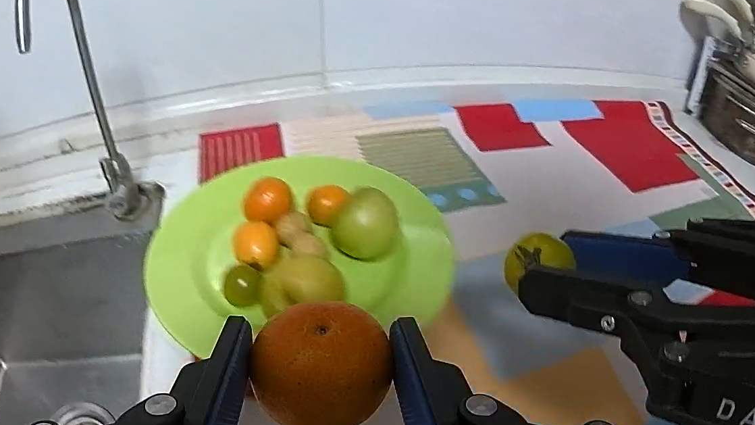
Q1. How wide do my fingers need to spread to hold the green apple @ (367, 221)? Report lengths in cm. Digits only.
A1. 4.6

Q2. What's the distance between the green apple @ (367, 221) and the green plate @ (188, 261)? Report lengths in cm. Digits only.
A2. 13.1

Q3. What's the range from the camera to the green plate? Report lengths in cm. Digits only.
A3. 28.8

